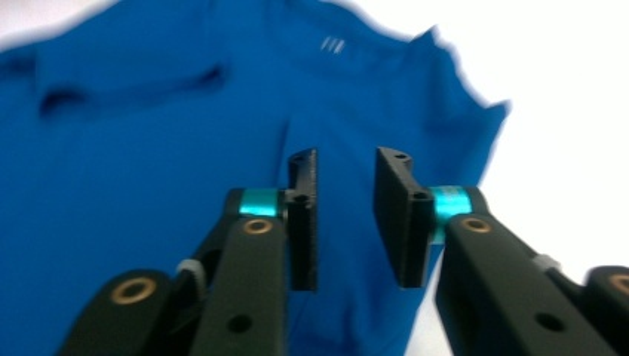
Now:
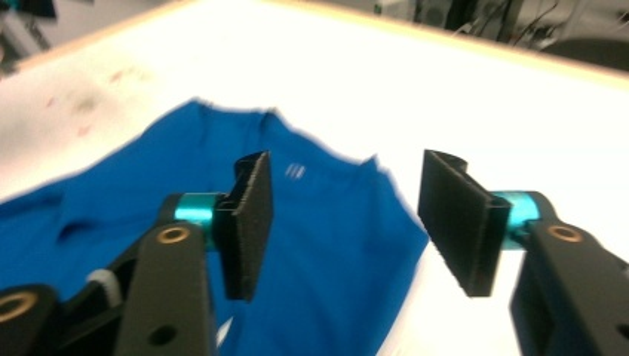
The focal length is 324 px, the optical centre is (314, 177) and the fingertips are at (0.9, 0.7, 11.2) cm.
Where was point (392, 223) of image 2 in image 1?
[456, 104]
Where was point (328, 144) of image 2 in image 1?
[371, 14]
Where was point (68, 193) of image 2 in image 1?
[43, 57]
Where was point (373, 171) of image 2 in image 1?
[431, 45]
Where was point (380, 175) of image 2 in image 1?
[440, 51]
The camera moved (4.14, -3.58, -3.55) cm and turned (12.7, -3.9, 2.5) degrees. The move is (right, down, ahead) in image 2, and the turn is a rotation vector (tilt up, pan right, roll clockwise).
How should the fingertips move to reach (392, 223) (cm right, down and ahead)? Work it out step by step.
Match in image 1: (456, 104)
Lens distortion: small
Corrected for the turn = (456, 104) rotated by (-12.7, 3.9, -2.5) degrees = (477, 169)
Shift in x = 477 - 392 = 85 px
Pixels from centre = 477 - 314 = 163 px
Depth = (focal length · move right - pixels from centre · move ahead) / shift = (324 · 4.14 - 163 · (-3.55)) / 85 = (1341.36 - (-578.65)) / 85 = 1920.01 / 85 = 22.6 cm
Right of the camera = (x - centre x) · depth / focal length = (392 - 314) · 22.6 / 324 = 5.4 cm
Down from the camera = (y - centre y) · depth / focal length = (223 - 177) · 22.6 / 324 = 3.2 cm
Offset = (right, down, depth) - fingertips = (5.4, 3.2, 22.6) - (0.9, 0.7, 11.2) = (4.5, 2.5, 11.4) cm
Between the fingers? no
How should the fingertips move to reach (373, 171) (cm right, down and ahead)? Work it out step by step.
Match in image 1: (431, 45)
Lens distortion: small
Corrected for the turn = (431, 45) rotated by (-12.7, 3.9, -2.5) degrees = (444, 116)
Shift in x = 444 - 373 = 71 px
Pixels from centre = 444 - 314 = 130 px
Depth = (focal length · move right - pixels from centre · move ahead) / shift = (324 · 4.14 - 130 · (-3.55)) / 71 = (1341.36 - (-461.5)) / 71 = 1802.86 / 71 = 25.4 cm
Right of the camera = (x - centre x) · depth / focal length = (373 - 314) · 25.4 / 324 = 4.6 cm
Down from the camera = (y - centre y) · depth / focal length = (171 - 177) · 25.4 / 324 = -0.5 cm
Offset = (right, down, depth) - fingertips = (4.6, -0.5, 25.4) - (0.9, 0.7, 11.2) = (3.7, -1.2, 14.2) cm
Between the fingers? no
